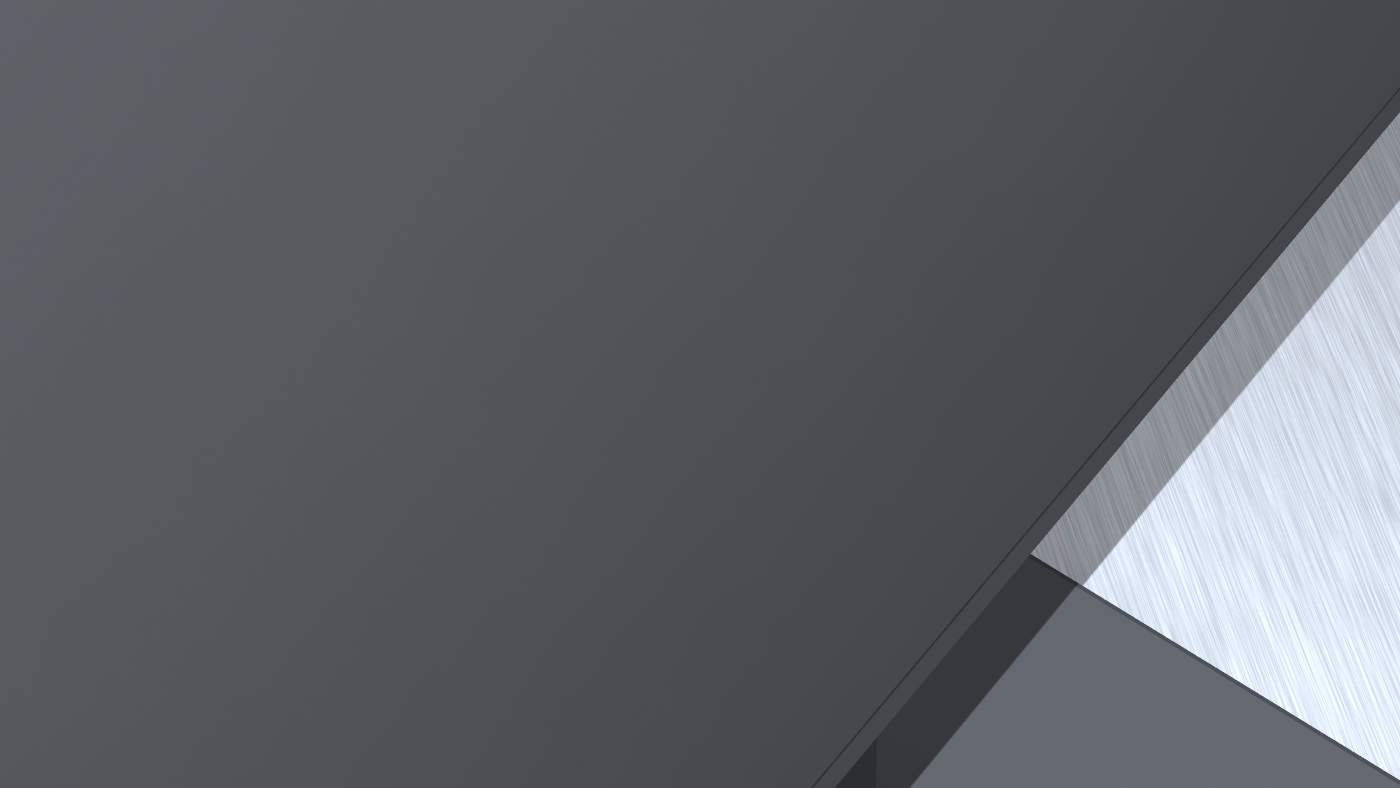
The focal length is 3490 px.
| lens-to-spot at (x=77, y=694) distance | 333 mm. |
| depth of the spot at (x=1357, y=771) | 660 mm. |
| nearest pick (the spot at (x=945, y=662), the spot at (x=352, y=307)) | The spot at (x=352, y=307). |
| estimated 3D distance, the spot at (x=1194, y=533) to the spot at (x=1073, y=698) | 53 mm. |
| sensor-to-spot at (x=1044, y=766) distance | 663 mm. |
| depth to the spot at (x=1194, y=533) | 704 mm. |
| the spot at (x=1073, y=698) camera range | 671 mm. |
